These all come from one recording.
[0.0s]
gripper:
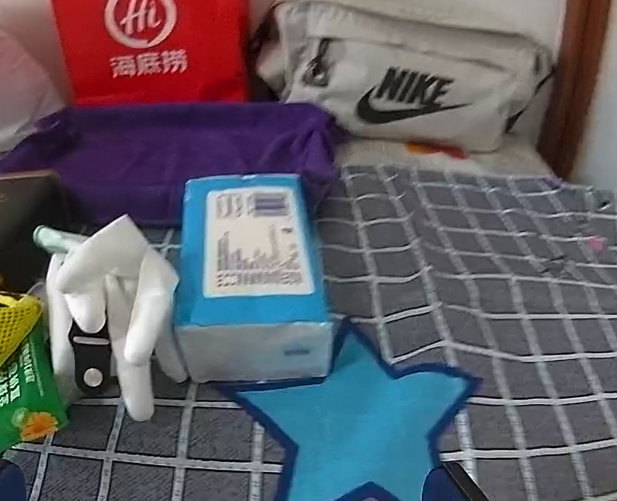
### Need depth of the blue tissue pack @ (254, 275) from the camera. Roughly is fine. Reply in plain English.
28 centimetres from the camera.

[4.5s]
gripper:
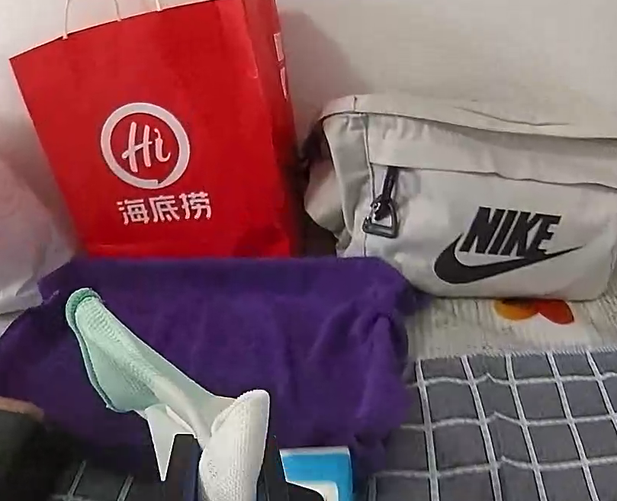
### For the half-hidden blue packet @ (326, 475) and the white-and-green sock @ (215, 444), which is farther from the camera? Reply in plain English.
I'd go with the half-hidden blue packet.

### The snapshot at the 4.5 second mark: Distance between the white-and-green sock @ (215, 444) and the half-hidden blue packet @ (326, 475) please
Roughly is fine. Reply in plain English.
Looks like 15 centimetres.

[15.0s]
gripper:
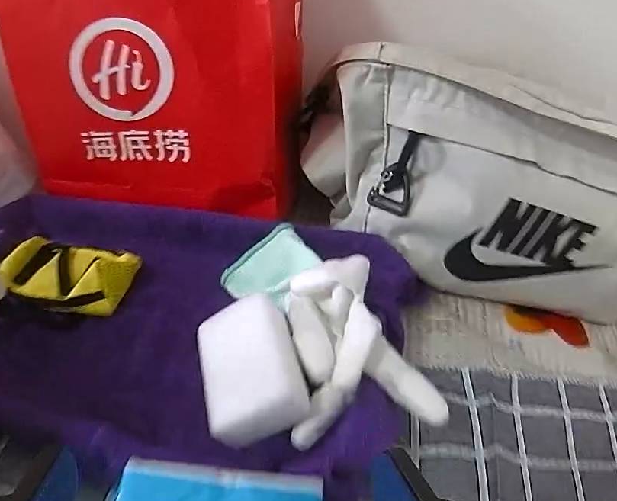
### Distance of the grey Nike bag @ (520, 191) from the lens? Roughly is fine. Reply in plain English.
Maybe 32 centimetres.

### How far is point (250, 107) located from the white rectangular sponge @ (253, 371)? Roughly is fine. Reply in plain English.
Straight line: 19 centimetres.

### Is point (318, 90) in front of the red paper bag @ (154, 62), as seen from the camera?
no

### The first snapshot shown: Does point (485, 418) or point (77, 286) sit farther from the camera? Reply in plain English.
I think point (485, 418).

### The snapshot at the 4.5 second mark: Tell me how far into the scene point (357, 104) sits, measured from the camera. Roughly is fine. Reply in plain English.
39 centimetres or so.

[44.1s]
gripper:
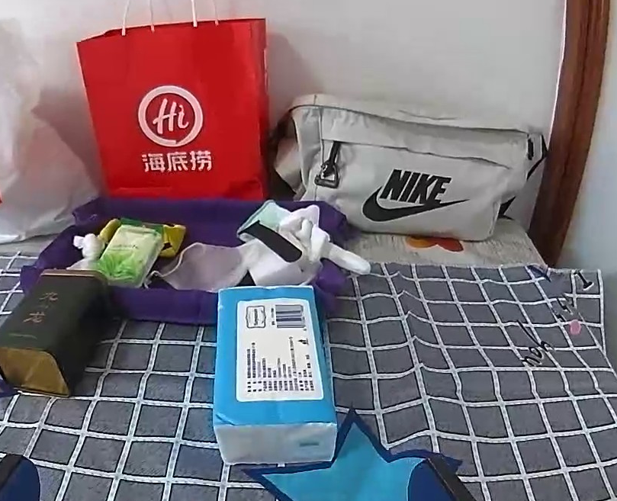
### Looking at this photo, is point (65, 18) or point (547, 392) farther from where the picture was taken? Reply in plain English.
Point (65, 18) lies farther out.

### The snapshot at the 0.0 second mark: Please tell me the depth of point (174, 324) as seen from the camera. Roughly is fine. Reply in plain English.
Approximately 25 centimetres.

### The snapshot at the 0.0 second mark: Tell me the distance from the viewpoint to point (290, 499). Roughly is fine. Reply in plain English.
That's 23 centimetres.

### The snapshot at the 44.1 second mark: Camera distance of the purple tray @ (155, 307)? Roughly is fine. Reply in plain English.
Somewhere near 46 centimetres.

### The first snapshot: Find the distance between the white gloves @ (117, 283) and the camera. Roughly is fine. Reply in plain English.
Depth: 24 centimetres.

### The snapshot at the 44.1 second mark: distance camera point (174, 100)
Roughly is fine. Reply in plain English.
Point (174, 100) sits about 57 centimetres away.

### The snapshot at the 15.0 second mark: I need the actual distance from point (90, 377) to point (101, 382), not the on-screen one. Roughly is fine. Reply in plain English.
Best guess: 1 centimetre.

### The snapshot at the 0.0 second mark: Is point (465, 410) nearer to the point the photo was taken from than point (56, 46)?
yes

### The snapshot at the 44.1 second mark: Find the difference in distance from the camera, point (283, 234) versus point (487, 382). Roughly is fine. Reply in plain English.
13 centimetres behind.

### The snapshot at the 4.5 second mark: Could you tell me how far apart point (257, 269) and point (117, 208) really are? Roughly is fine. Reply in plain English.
Looks like 15 centimetres.

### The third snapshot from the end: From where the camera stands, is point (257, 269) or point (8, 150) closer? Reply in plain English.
Point (257, 269) is in front.

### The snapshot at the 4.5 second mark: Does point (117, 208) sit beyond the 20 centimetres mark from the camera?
yes

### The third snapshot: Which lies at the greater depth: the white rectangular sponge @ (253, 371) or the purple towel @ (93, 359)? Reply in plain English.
The purple towel, it's more distant.

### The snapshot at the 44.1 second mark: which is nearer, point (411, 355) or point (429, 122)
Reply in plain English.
It looks like point (411, 355) is nearer.

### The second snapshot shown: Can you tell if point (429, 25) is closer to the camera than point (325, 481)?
no

